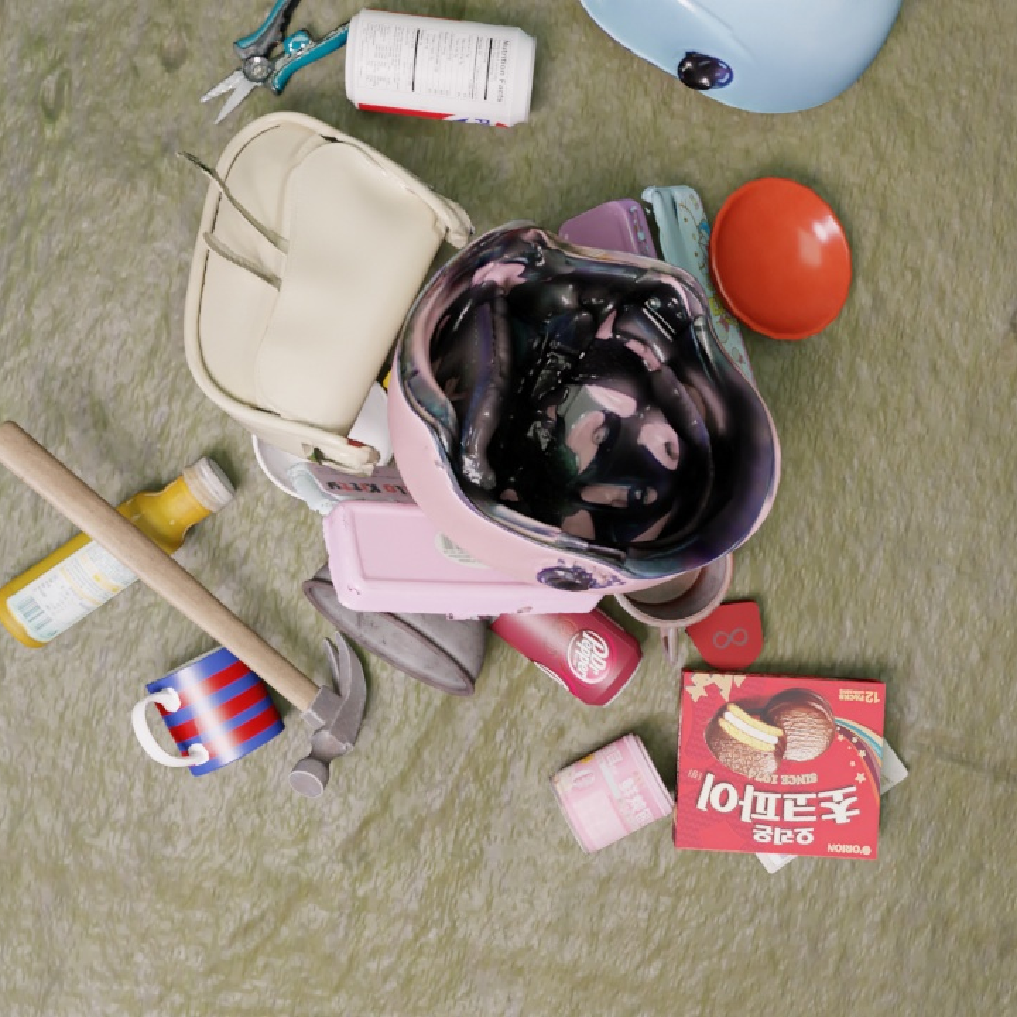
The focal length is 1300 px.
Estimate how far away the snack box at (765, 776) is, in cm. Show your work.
Edges: (677, 764), (879, 764)
True size ≈ 15.6 cm
Apparent size = 879 − 677 = 202 px
Distance from the camera = focal length × true size / apparent size = 1300 × 15.6 / 202 = 100.4 cm
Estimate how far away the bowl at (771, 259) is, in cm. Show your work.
Edges: (782, 177), (783, 340)
True size ≈ 12.3 cm
Apparent size = √((783 − 782)² + (340 − 177)²) = 163 px
Distance from the camera = focal length × true size / apparent size = 1300 × 12.3 / 163 = 98.1 cm
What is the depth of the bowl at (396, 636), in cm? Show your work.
Edges: (304, 593), (485, 654)
True size ≈ 13.9 cm
Apparent size = √((485 − 304)² + (654 − 593)²) = 191 px
Distance from the camera = focal length × true size / apparent size = 1300 × 13.9 / 191 = 94.6 cm
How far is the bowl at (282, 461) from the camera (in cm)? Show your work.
Edges: (258, 465), (387, 410)
True size ≈ 10.4 cm
Apparent size = √((387 − 258)² + (465 − 410)²) = 140 px
Distance from the camera = focal length × true size / apparent size = 1300 × 10.4 / 140 = 96.6 cm
